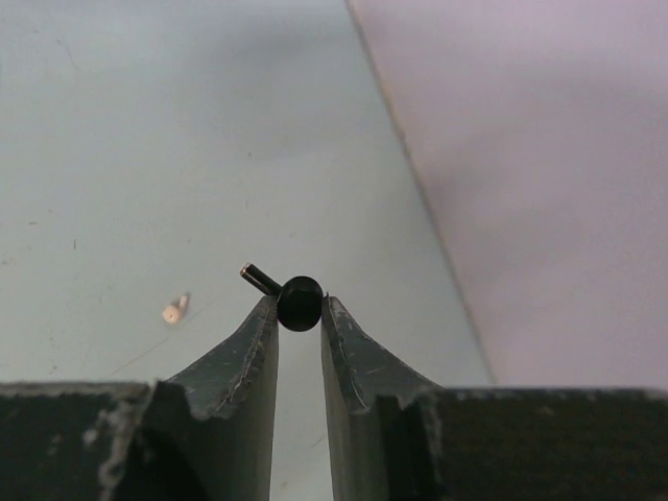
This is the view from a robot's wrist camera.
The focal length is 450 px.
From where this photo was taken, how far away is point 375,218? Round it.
24 inches.
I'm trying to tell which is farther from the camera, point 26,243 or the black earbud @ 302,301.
Point 26,243.
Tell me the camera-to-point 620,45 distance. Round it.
19 inches.
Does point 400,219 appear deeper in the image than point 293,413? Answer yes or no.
Yes.
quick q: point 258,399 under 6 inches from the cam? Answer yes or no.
Yes.
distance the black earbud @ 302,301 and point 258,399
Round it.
3 inches.
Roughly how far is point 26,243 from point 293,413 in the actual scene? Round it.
13 inches.
